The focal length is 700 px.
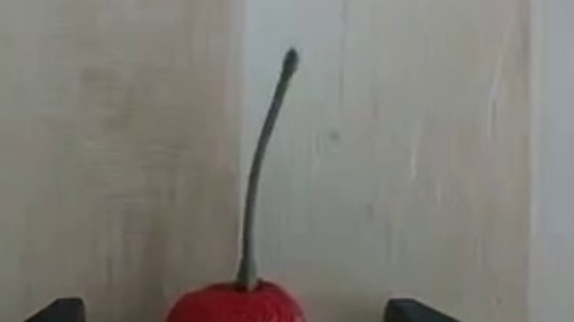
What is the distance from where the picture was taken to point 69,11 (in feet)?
0.364

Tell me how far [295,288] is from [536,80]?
5.0 centimetres

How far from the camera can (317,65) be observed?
0.114 meters

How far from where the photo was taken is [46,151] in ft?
0.355

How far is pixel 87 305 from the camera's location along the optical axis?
10.6 cm

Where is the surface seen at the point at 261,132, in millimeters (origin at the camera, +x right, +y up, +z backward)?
(-4, 5, -112)

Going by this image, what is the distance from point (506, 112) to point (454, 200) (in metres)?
0.016

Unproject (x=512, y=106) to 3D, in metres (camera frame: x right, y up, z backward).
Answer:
(0.035, 0.008, -0.117)

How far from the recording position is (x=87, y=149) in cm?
10.9

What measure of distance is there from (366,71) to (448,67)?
13 mm

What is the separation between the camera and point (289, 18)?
115mm

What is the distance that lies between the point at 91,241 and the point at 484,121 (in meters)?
0.065

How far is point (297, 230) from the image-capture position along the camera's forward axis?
11.1cm

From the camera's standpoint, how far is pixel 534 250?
4.54 inches

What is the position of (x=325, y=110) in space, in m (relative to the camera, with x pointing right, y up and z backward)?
(0.006, 0.008, -0.114)

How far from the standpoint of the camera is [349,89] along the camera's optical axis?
115 mm

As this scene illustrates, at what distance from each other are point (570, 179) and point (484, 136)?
0.59 inches

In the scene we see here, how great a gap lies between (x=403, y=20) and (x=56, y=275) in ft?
0.225
